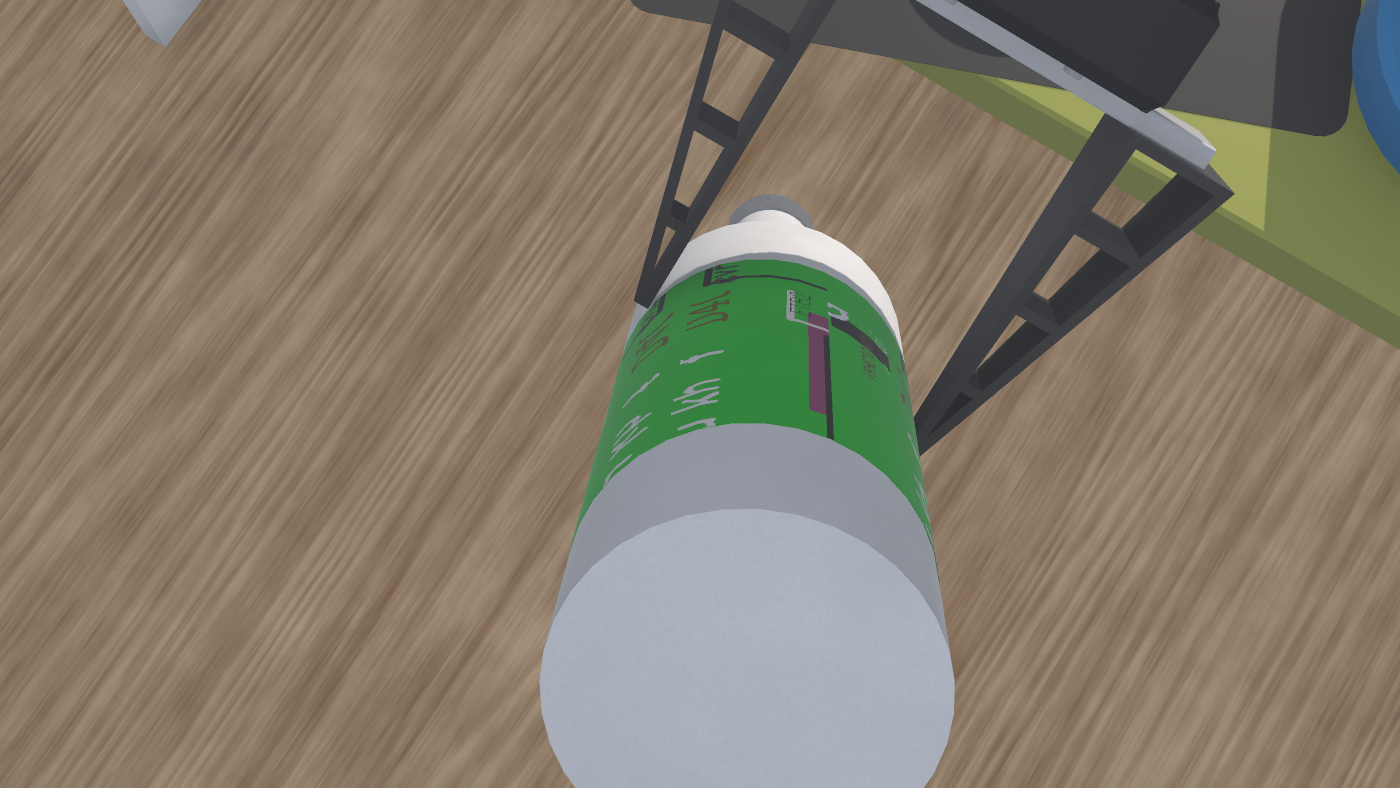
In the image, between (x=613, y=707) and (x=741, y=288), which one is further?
(x=741, y=288)

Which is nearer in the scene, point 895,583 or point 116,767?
point 895,583

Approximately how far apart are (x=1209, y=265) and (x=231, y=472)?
760mm

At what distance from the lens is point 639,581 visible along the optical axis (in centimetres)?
32.4

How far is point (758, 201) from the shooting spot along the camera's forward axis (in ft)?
1.965

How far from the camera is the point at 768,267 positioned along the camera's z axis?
450 mm

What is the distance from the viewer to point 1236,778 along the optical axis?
1296mm

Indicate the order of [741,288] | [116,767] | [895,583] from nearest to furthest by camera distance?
[895,583]
[741,288]
[116,767]

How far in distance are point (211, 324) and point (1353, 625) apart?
0.881 meters

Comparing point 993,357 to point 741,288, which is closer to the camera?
point 741,288

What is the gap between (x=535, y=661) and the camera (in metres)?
1.316

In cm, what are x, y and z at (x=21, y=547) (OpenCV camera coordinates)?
(-50.1, 11.3, 133.6)

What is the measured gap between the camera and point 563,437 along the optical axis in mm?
1358

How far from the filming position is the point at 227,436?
1358mm

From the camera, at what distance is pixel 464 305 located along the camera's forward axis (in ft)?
4.542

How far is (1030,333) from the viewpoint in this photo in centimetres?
46.1

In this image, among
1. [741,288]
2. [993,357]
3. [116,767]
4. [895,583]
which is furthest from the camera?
[116,767]

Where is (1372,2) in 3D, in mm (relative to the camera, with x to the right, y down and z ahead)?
(261, -152, 702)

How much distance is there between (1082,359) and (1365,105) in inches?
26.66

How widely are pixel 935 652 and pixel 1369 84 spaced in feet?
1.509

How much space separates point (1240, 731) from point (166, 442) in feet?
2.683

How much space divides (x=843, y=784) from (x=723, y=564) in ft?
0.165

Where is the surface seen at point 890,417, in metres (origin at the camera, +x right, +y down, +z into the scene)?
(0.041, 0.005, 0.393)
